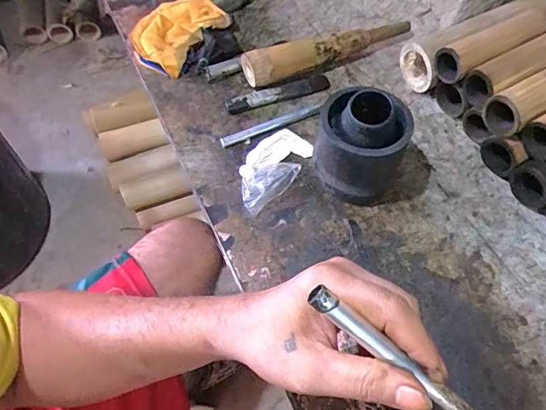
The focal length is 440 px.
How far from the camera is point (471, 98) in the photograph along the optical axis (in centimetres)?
57.2

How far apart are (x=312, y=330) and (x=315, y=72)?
47.6cm

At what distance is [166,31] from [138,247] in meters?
0.336

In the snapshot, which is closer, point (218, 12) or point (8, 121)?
point (218, 12)

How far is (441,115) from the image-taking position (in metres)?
0.620

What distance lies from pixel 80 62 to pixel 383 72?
3.386ft

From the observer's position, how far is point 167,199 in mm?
1030

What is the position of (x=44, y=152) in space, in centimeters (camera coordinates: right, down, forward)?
(-63.7, -14.6, 126.6)

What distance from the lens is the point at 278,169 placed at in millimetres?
531

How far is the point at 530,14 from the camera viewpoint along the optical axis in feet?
1.963

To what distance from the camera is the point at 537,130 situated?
50.4 centimetres

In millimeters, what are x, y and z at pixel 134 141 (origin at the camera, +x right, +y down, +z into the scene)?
(-338, -155, 1093)

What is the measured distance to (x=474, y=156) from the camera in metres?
0.585

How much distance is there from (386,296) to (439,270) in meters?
0.297

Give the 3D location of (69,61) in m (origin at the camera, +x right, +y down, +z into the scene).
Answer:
(-0.607, -0.430, 1.349)

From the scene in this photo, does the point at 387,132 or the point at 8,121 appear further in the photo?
the point at 8,121

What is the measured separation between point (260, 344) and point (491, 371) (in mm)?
309

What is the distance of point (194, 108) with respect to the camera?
62.3cm

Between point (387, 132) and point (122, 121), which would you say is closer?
point (387, 132)

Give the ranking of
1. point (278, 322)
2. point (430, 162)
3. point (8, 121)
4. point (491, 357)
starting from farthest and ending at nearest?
point (8, 121) > point (430, 162) > point (491, 357) > point (278, 322)

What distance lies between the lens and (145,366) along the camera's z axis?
0.318 metres

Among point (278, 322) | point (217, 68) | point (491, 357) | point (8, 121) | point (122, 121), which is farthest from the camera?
point (8, 121)

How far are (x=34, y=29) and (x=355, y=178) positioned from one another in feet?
4.112
